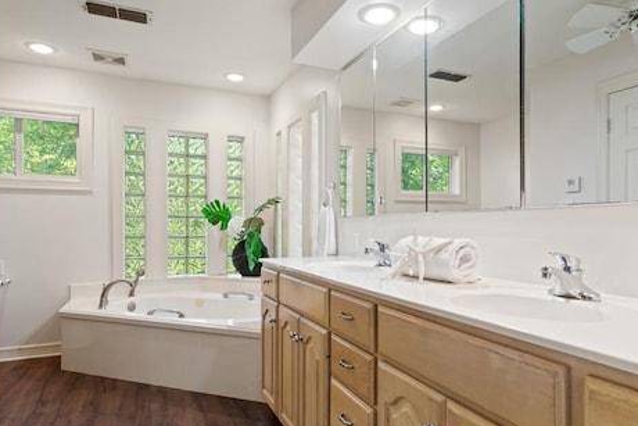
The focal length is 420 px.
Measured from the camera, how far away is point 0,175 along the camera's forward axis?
3.61m

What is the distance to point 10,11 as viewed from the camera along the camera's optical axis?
2804 mm

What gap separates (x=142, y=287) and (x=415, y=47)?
316 cm

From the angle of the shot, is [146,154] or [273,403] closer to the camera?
[273,403]

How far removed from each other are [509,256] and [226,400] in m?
2.02

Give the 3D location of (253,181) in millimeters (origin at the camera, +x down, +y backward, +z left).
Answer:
(-317, -4333, 656)

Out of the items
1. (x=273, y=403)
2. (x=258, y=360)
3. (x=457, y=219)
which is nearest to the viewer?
(x=457, y=219)

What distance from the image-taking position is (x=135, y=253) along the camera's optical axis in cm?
401

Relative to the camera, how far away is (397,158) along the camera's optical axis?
2228 mm

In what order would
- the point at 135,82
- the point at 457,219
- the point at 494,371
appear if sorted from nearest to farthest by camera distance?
the point at 494,371
the point at 457,219
the point at 135,82

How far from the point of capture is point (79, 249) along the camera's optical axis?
12.4 feet

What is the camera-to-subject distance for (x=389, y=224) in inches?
89.8

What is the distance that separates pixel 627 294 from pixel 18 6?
3446 mm

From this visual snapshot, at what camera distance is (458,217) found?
176 centimetres

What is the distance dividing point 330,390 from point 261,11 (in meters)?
2.28

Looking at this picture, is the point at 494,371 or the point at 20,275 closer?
the point at 494,371

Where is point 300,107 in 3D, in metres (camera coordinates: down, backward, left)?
(-0.86, -3.52, 0.15)

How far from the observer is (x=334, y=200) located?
286cm

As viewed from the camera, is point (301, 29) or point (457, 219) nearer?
point (457, 219)

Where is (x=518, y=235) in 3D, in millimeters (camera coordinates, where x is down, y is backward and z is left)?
(79, -1443, -700)

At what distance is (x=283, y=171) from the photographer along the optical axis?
3972mm

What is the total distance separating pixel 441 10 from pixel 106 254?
11.1 ft

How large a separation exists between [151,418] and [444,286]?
77.5 inches
